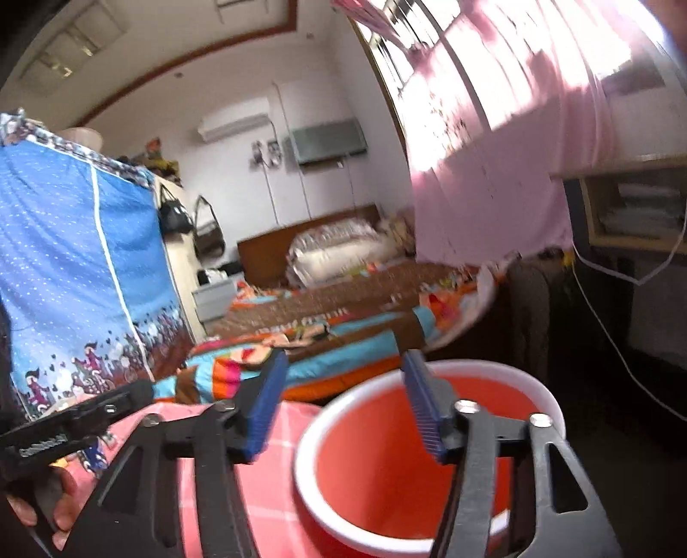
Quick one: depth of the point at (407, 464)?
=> roughly 33.0 centimetres
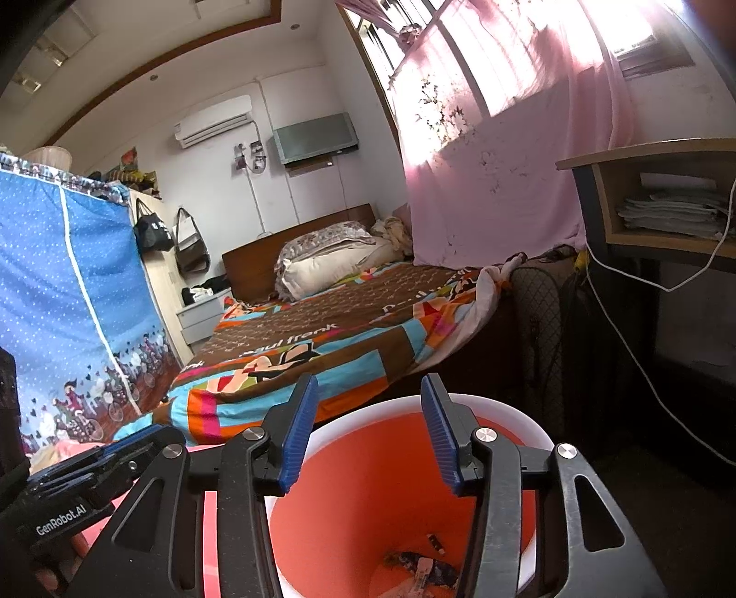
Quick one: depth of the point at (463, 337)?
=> roughly 59.0 centimetres
